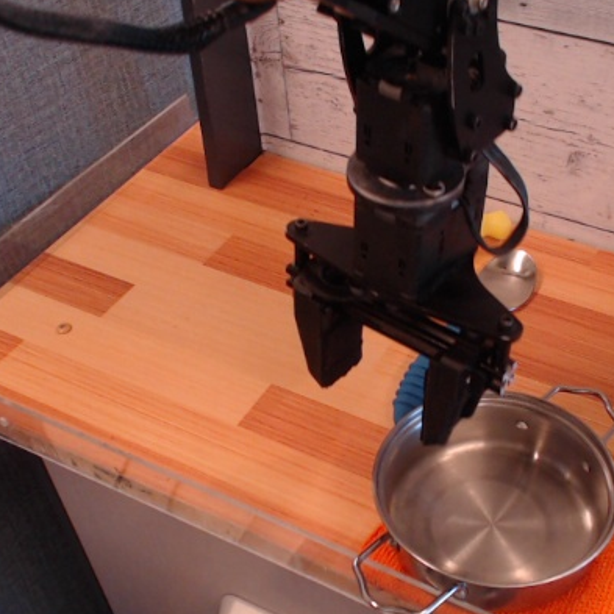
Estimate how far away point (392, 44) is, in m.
0.316
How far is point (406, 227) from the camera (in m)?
0.318
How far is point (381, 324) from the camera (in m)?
0.364
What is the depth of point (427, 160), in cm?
29.9
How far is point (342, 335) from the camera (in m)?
0.390
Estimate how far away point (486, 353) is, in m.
0.347
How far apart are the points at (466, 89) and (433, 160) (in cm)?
2.7
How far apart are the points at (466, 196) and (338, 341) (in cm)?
8.9
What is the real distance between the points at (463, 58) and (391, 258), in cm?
8.1
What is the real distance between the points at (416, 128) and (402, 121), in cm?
0.5
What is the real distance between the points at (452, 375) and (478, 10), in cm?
12.6
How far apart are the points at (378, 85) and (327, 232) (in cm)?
8.5
